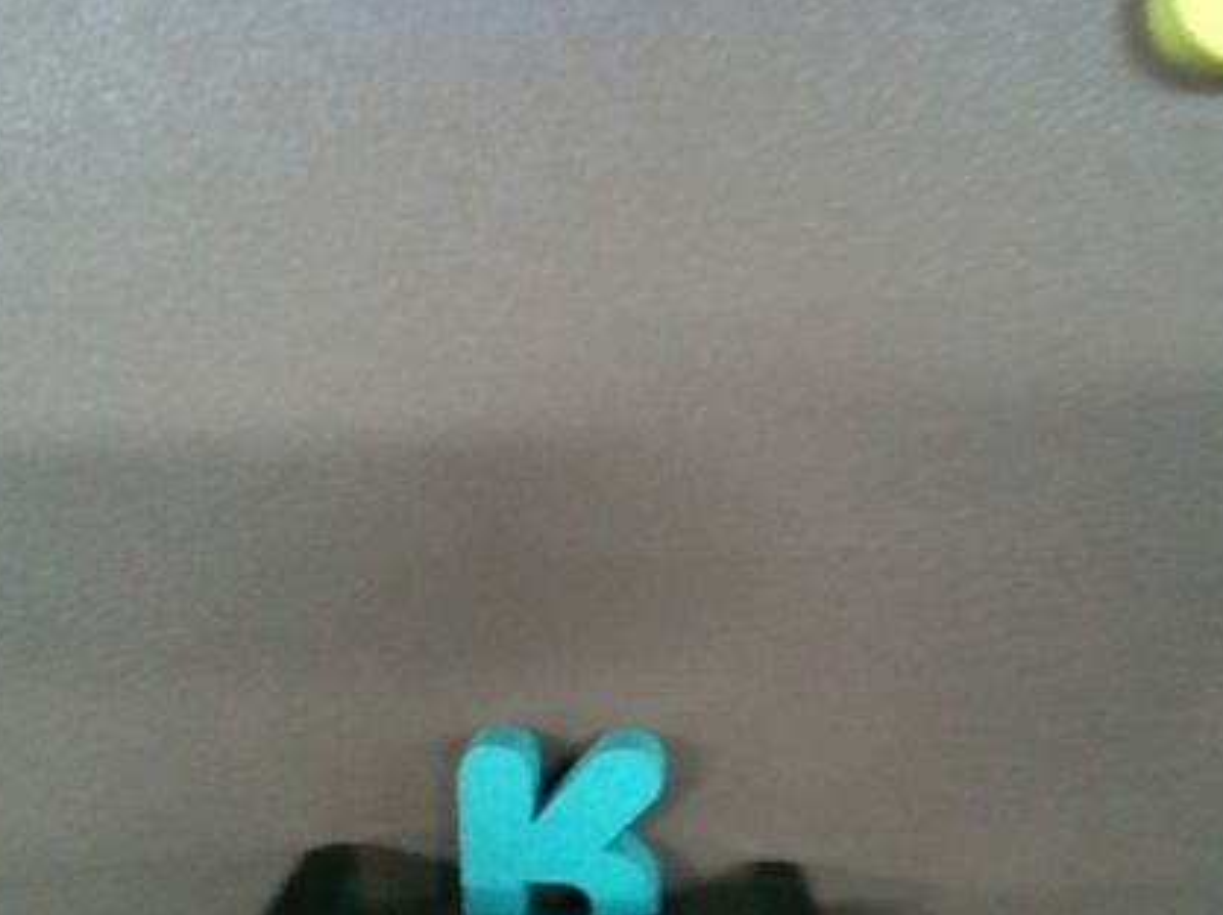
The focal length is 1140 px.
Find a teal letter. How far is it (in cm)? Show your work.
Location: (576, 843)
Edges: (461, 856), (652, 856)
Size in the image = 652 − 461 = 191 px
Actual size ≈ 2.4 cm
Distance from the camera = focal length × actual size / size in the image = 1140 × 2.4 / 191 = 14.3 cm
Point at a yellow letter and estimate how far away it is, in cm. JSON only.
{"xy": [1215, 13], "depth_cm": 12.0}
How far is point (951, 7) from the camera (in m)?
0.126
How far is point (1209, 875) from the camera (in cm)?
14.7
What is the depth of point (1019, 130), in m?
0.129
